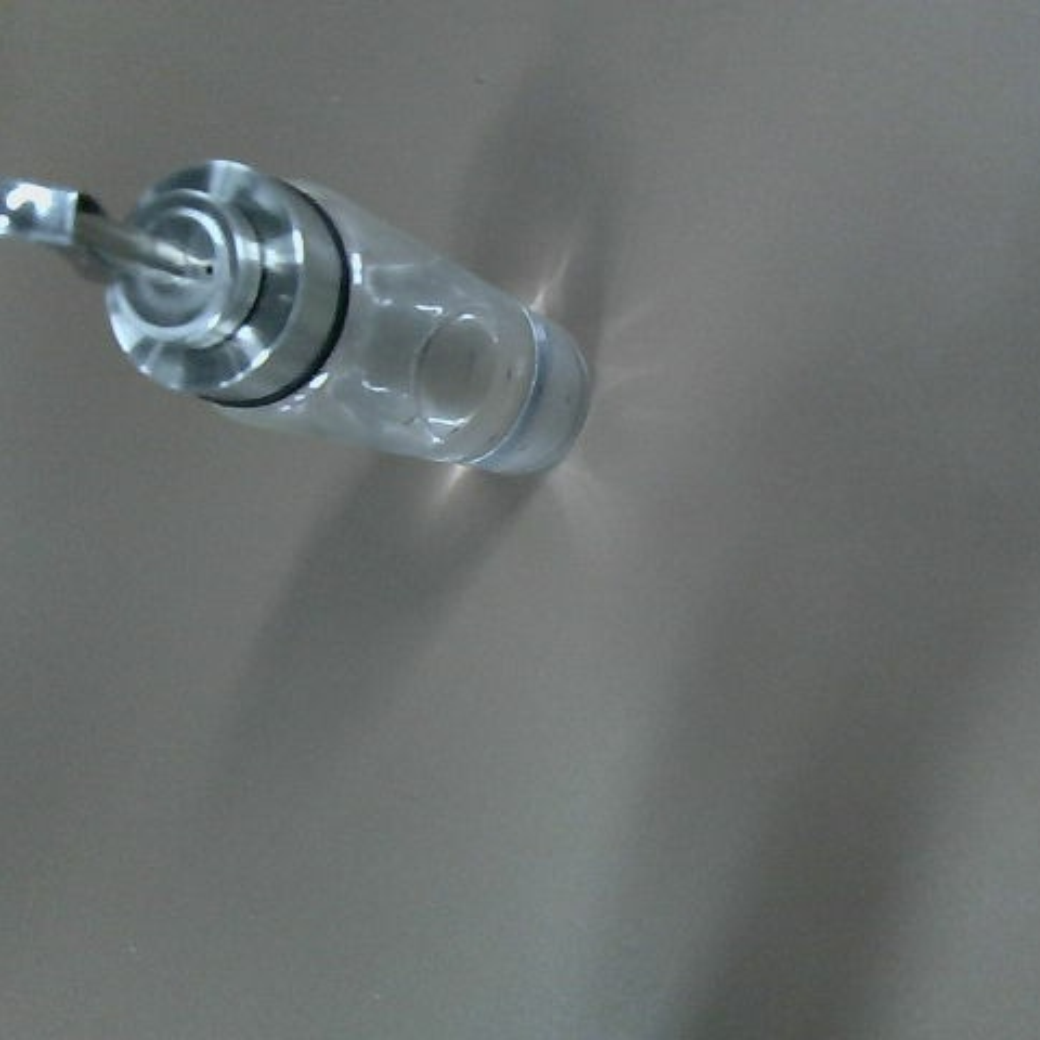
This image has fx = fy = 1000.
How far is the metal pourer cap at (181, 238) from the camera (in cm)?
21.9
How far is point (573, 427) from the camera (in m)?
0.36
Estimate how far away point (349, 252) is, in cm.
22.7
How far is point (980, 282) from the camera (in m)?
0.33
